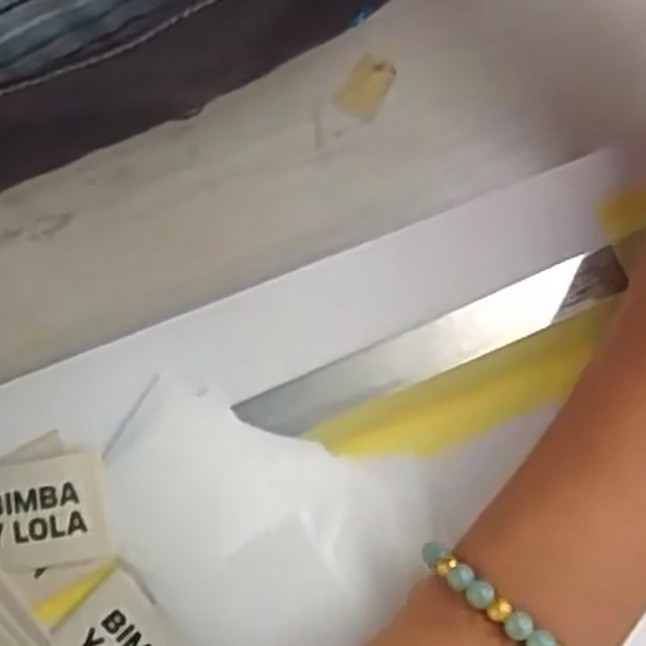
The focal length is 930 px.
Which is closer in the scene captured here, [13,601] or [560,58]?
[13,601]

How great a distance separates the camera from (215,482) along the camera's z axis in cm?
31.0

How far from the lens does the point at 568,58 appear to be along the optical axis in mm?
367

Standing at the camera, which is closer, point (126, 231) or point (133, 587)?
point (133, 587)

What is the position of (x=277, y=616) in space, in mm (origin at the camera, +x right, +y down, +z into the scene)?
(-15, 94, 300)

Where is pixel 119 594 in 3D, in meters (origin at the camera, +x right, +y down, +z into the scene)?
(-0.066, 0.089, 0.304)

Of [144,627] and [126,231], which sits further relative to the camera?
[126,231]

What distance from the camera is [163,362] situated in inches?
12.64

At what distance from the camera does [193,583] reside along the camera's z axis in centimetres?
30.2

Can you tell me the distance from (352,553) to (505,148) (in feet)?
0.533

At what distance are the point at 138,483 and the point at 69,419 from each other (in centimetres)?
3.4

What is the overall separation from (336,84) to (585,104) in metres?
0.096

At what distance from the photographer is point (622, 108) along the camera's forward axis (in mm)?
359

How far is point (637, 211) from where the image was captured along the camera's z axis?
13.20 inches

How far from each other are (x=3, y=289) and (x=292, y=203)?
0.112m

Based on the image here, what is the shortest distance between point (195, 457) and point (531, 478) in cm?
11.0

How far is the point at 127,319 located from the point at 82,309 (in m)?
0.017

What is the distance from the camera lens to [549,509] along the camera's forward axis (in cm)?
26.3

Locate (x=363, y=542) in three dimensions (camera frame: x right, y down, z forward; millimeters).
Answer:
(13, 72, 308)

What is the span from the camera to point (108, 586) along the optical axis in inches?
11.97

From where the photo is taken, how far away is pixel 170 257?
1.126 feet
